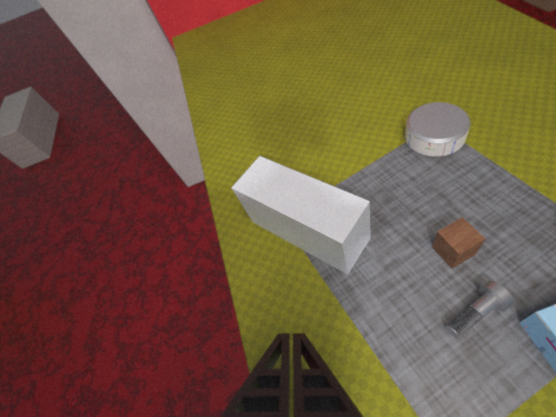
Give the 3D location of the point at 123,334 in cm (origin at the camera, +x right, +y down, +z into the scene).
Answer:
(-52.8, 43.6, 109.9)

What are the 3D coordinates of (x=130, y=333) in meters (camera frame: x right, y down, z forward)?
(-0.503, 0.430, 1.096)

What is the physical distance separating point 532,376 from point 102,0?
3.738 ft

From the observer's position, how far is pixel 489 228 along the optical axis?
0.363m

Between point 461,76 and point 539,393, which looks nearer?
point 539,393

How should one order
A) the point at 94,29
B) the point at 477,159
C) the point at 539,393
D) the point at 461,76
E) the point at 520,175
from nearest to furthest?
the point at 539,393 < the point at 520,175 < the point at 477,159 < the point at 461,76 < the point at 94,29

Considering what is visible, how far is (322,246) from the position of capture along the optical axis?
13.93 inches

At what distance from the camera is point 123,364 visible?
3.411 feet

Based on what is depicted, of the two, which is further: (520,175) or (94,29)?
(94,29)

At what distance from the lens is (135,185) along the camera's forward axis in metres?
1.521

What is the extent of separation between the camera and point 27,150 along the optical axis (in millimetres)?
1772

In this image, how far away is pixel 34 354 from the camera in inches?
45.28

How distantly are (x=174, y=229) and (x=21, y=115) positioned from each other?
3.980 feet

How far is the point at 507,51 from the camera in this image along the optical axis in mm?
523

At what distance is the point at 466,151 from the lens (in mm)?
432

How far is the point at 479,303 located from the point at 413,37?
546mm

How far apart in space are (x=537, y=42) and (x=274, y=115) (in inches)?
18.91
